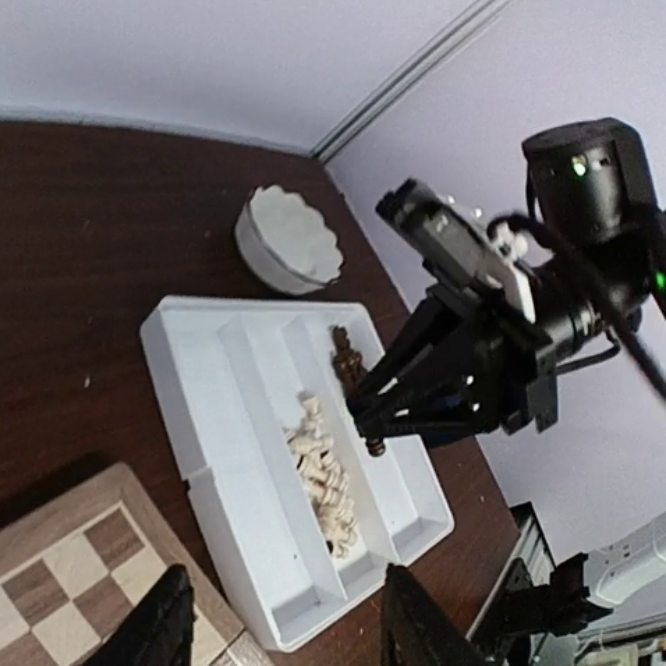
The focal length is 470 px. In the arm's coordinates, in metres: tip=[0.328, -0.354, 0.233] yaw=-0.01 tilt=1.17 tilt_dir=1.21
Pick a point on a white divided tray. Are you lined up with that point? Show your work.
White divided tray: pixel (233, 362)
Where the gripper would land if lowered straight down: (63, 596)
Error right in the image: about 0.113 m
Error up in the image: about 0.217 m
Image right, in the arm's axes = (cos(yaw), sin(yaw)) = (cos(-0.01), sin(-0.01)) = (1.000, -0.010)
Image up, in the arm's axes = (-sin(yaw), cos(yaw)) = (0.010, 1.000)
Move = error right * image right + error up * image up = 0.113 * (1.000, -0.010) + 0.217 * (0.010, 1.000) = (0.115, 0.216) m
Target = tip + move = (0.328, -0.354) + (0.115, 0.216) = (0.443, -0.138) m
Length of the move = sqrt(0.115^2 + 0.216^2) = 0.245 m
Lined up (within 0.02 m)? 0.245 >= 0.02, so no
